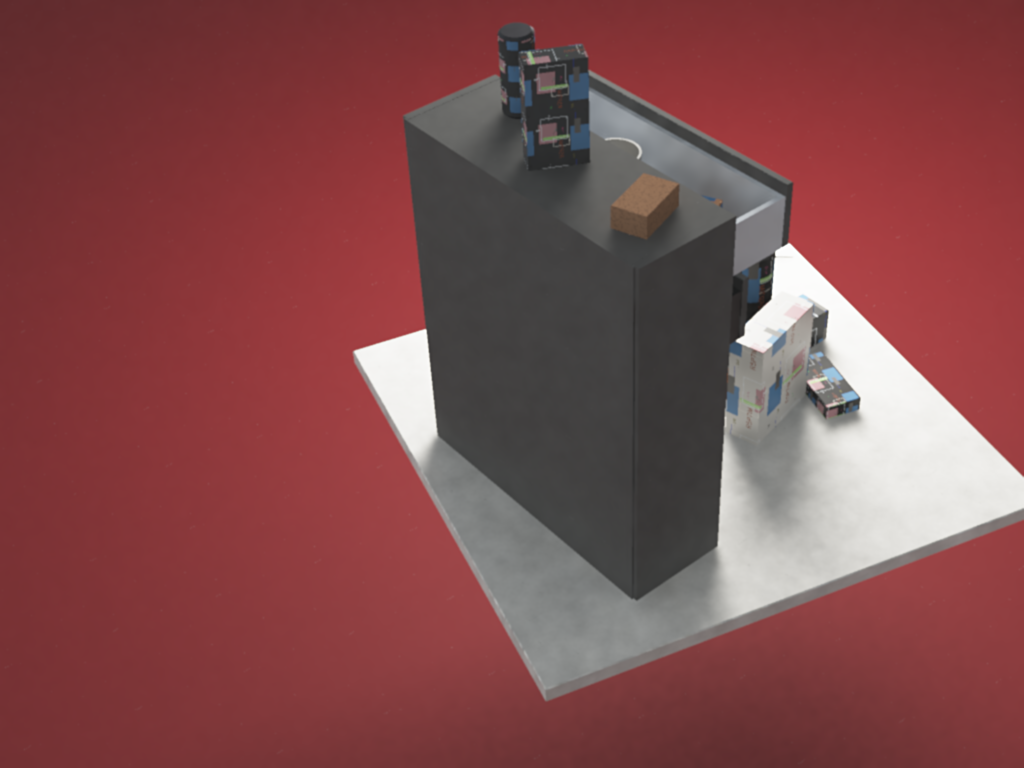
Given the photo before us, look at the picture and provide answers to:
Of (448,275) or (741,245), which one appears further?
(448,275)

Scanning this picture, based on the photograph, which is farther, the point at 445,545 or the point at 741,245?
the point at 445,545

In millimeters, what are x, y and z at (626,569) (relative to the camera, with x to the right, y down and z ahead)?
(177, 286, 2405)

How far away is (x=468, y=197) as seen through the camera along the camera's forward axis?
2277 millimetres

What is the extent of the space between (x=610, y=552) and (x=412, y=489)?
4.315ft

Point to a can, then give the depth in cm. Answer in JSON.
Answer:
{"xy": [509, 64], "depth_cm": 224.9}

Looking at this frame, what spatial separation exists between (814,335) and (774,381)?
0.882ft

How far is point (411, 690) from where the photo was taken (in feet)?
10.590

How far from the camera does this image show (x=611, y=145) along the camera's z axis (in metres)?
2.242

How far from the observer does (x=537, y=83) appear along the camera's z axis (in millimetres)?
2113

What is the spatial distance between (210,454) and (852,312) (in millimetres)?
1652

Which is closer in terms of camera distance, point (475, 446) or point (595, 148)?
point (595, 148)

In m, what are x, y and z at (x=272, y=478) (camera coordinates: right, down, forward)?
(-0.573, 0.226, 3.730)

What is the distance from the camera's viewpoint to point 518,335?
7.692 feet

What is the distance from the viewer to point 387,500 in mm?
3655

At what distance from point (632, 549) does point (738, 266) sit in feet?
1.536

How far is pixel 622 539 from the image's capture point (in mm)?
2372

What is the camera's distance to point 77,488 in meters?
3.736
